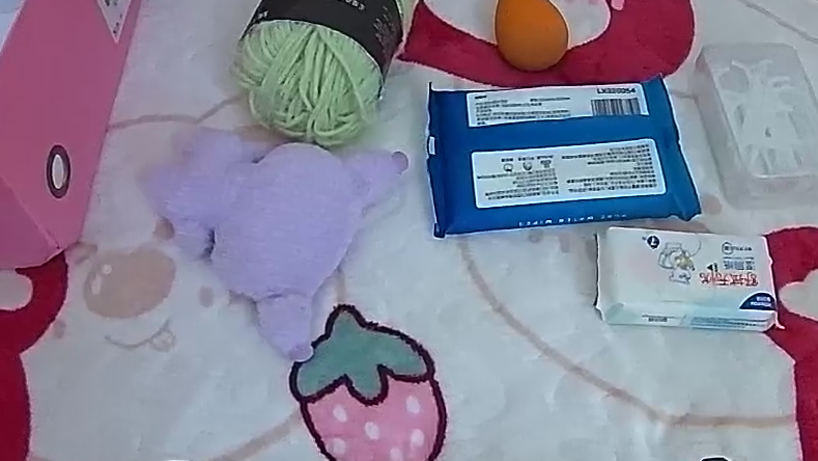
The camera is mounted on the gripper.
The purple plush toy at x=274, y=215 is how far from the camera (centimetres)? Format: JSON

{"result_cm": 33.0}

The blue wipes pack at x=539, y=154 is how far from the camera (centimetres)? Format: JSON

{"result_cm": 36.5}

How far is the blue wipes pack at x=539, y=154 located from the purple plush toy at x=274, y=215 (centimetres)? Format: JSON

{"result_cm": 12.9}

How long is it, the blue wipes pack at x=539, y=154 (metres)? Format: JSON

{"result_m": 0.124}

